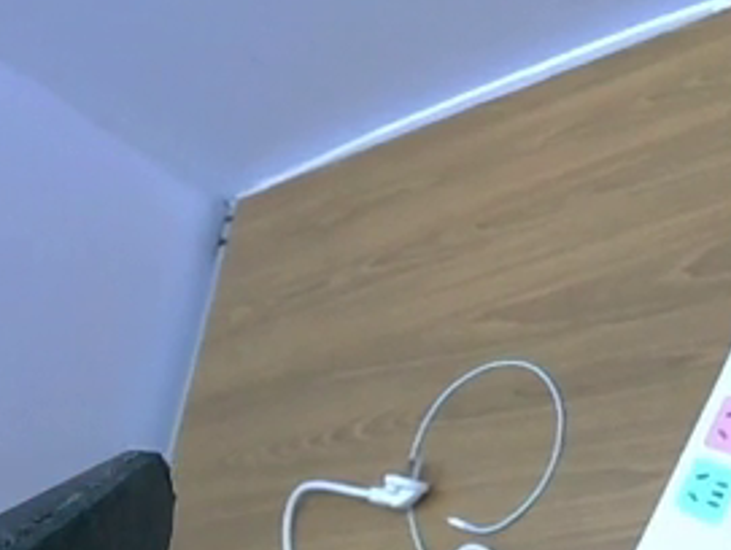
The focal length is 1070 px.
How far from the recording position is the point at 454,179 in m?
0.948

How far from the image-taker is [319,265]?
1.023m

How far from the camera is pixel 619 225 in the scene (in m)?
0.788

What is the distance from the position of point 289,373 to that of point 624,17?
1.392 feet

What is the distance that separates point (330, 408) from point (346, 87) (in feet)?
1.039

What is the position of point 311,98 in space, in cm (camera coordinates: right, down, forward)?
(-4.9, -17.0, 105.9)

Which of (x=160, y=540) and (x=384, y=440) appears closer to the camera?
(x=160, y=540)

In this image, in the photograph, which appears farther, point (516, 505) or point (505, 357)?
point (505, 357)

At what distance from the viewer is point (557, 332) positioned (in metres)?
0.777

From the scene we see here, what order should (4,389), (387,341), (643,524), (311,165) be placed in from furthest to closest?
1. (311,165)
2. (4,389)
3. (387,341)
4. (643,524)

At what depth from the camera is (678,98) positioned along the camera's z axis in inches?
31.90

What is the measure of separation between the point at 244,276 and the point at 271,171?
13.8 centimetres

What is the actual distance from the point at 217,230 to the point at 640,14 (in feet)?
1.804

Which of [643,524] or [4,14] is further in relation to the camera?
[4,14]

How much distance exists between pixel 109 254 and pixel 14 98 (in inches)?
6.83

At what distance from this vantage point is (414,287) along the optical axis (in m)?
0.915

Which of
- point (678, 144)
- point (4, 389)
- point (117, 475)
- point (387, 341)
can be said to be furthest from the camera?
point (4, 389)

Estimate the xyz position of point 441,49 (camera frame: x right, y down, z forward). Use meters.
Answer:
(0.069, -0.201, 0.965)

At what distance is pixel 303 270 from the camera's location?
3.398ft

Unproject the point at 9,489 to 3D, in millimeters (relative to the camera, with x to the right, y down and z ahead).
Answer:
(-314, 192, 989)

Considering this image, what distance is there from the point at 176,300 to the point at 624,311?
575mm

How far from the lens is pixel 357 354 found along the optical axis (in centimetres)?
92.1

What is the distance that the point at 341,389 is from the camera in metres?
0.913
